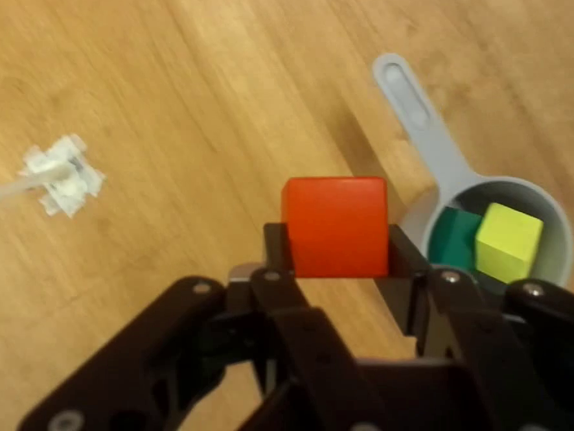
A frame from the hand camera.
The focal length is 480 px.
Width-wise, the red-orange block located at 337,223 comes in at 3.3 centimeters.
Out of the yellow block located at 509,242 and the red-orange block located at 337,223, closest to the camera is the red-orange block.
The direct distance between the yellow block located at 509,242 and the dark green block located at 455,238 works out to 2.9 centimeters.
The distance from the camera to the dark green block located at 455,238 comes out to 28.4 centimeters.
